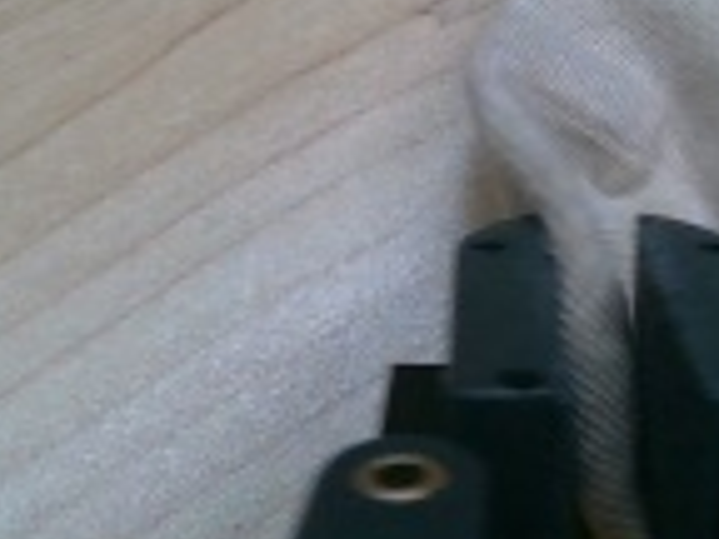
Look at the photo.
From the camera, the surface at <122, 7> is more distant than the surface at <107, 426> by 2.5 cm.
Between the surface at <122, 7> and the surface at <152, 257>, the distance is 3.6 cm.
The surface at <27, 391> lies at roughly 11.9 cm from the camera.
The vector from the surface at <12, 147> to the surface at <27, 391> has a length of 3.1 cm.
